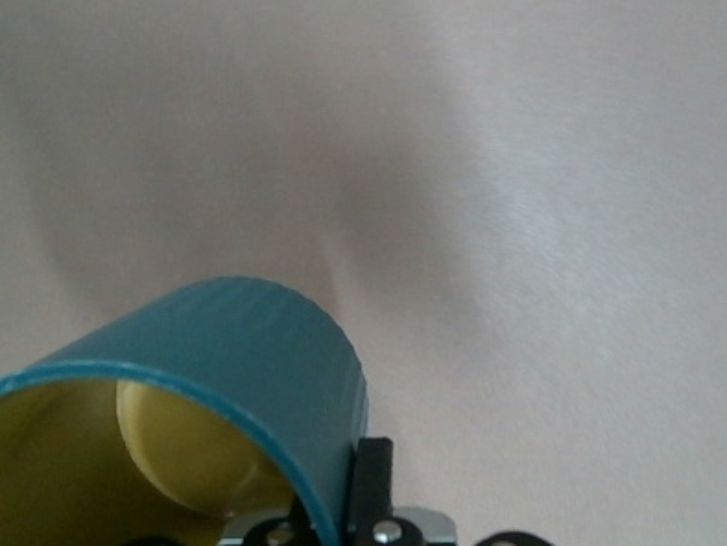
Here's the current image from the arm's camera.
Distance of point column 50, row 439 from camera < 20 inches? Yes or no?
yes
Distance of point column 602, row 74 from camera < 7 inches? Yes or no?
no
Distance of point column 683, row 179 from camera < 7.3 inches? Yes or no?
no
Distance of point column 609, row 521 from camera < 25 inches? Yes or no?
yes
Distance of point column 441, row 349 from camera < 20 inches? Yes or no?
yes
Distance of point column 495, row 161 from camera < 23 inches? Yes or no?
yes
